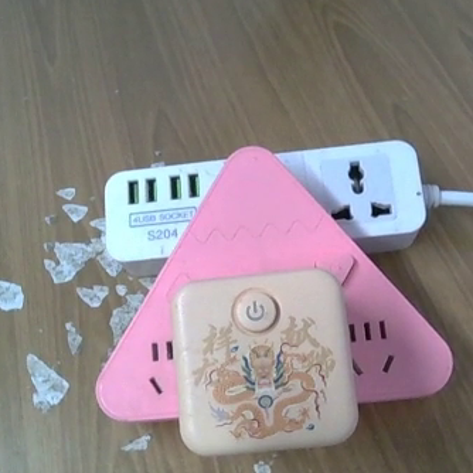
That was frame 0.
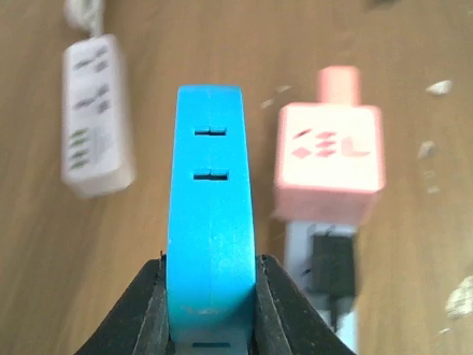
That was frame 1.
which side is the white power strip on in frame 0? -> right
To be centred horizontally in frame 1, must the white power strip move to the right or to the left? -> right
